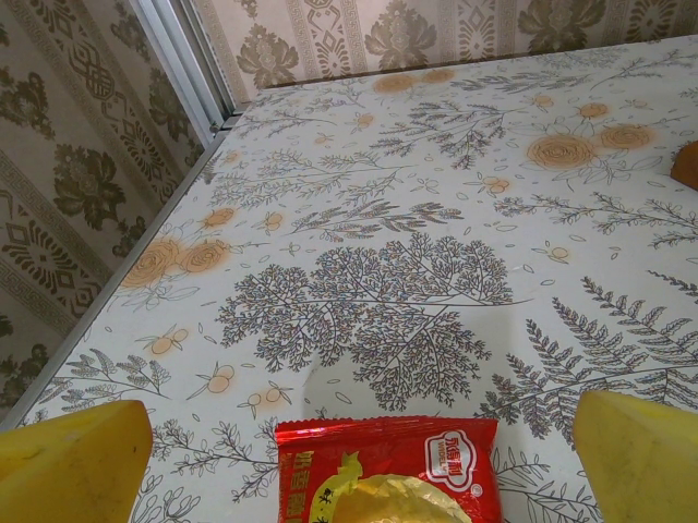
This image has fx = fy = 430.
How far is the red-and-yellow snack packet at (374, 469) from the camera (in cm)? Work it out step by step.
Actual span ≈ 7.6 cm
Endpoints: (280, 469), (491, 469)
Span in the image = 491 − 280 = 211 px
Distance from the camera = focal length × actual span / span in the image = 430 × 7.6 / 211 = 15.5 cm
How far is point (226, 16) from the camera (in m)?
0.422
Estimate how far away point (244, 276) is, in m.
0.256
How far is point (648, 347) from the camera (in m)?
0.174
